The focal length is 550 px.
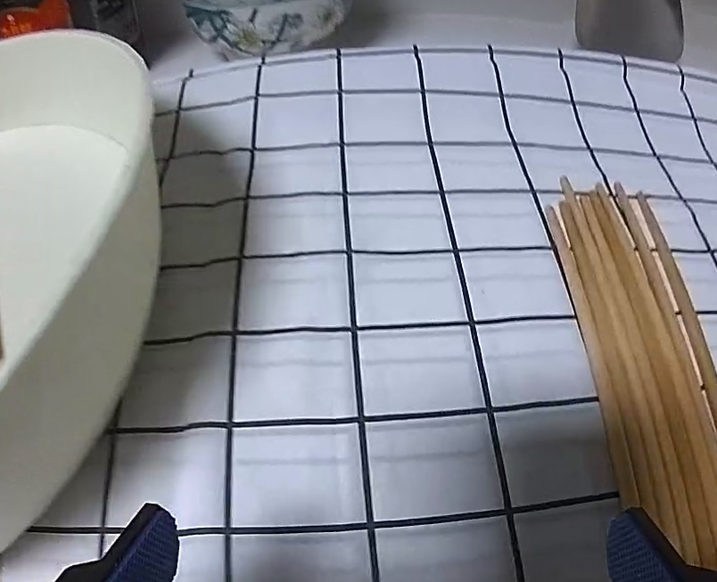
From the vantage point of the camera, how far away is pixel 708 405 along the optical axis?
0.193 m

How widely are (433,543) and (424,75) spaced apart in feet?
0.849

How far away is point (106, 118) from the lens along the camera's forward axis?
25.3cm

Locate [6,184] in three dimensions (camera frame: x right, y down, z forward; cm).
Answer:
(-18.7, -6.2, 24.5)

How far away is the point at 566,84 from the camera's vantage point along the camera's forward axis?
31.6 cm

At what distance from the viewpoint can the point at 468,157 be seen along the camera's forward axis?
0.285 metres

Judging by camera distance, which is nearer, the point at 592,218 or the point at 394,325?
the point at 394,325

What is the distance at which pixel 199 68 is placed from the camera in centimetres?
35.3

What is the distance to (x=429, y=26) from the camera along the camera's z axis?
398 millimetres

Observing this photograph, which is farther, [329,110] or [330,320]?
[329,110]

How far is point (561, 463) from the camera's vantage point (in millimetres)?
181

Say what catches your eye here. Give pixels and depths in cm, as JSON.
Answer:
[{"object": "checked cloth", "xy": [393, 332], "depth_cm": 21.6}]

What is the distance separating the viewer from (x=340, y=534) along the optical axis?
6.56 inches

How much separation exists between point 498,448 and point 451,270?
0.083 meters

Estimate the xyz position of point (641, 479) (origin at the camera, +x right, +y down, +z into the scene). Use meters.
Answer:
(0.103, 0.067, 0.173)

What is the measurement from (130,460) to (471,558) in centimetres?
12.5

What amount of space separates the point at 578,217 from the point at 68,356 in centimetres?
22.9

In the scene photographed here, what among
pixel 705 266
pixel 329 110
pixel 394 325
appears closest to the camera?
pixel 394 325
